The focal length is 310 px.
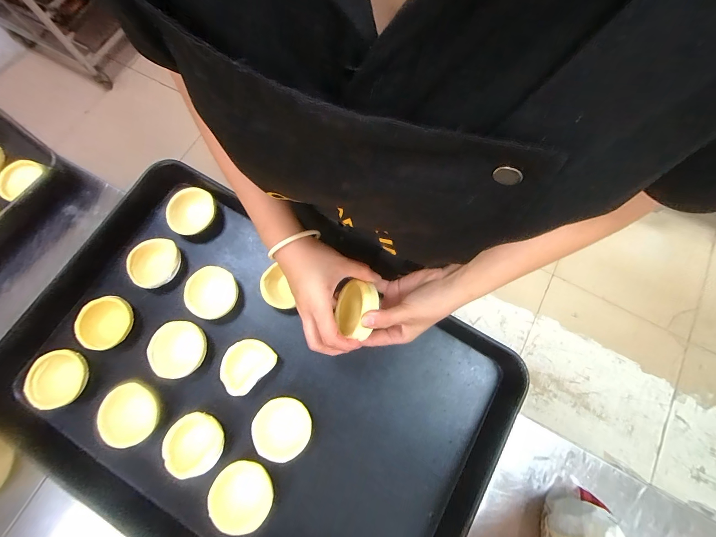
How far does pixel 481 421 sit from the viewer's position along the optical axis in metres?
0.41

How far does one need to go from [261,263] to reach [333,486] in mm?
311

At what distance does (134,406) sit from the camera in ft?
1.31

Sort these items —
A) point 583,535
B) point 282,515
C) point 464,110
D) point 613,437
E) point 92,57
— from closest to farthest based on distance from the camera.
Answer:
point 464,110
point 583,535
point 282,515
point 613,437
point 92,57

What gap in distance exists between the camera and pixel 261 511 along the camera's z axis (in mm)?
368

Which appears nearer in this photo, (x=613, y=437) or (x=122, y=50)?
(x=613, y=437)

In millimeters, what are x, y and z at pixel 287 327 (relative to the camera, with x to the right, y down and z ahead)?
(-100, 85, 446)

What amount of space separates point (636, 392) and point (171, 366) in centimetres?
162.5

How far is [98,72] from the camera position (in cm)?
161.3

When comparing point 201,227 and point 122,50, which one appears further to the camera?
point 122,50

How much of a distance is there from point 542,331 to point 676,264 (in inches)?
27.85

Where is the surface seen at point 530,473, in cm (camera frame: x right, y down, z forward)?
(22.1, 26.3, 40.2)

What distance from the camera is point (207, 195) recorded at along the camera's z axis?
465 millimetres

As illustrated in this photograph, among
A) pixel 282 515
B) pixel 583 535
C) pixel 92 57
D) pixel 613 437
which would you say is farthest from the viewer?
pixel 92 57

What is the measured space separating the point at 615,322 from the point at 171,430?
1.62 metres

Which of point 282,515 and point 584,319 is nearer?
point 282,515

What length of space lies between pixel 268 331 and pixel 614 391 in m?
1.48

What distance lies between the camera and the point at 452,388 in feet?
1.40

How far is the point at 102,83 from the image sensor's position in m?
1.67

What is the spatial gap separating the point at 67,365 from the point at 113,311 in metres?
0.09

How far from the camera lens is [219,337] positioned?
1.434 ft

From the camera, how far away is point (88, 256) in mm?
427

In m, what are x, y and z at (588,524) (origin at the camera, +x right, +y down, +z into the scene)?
(0.243, 0.270, 0.330)
